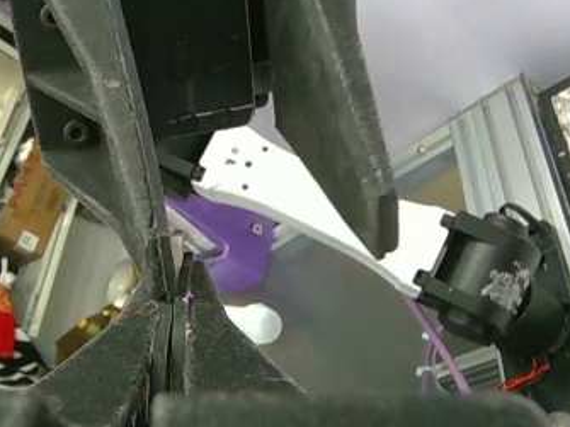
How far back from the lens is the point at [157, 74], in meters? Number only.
0.18
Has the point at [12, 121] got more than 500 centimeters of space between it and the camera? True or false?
false
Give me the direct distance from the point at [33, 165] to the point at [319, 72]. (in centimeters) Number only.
240
